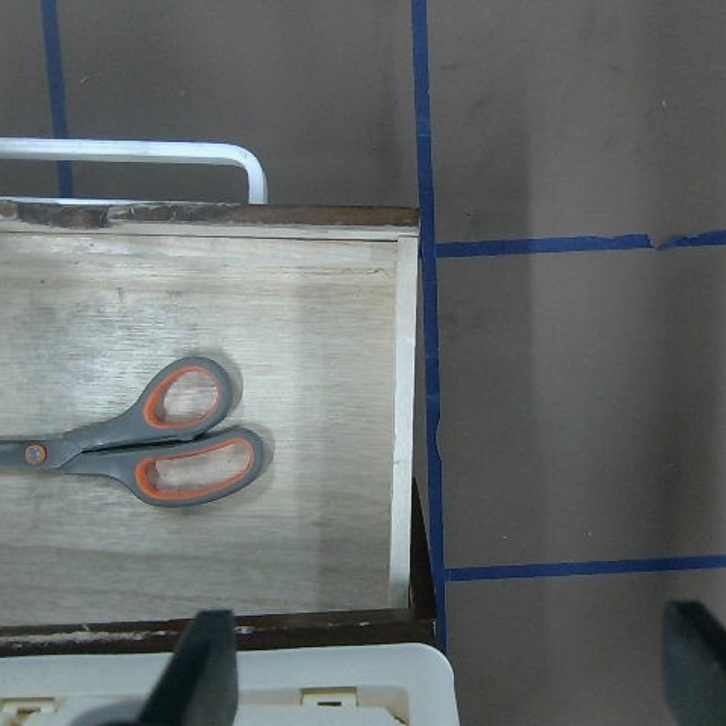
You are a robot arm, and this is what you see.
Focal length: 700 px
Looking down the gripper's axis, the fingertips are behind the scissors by 0.21m.
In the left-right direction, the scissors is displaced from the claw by 0.14m to the left.
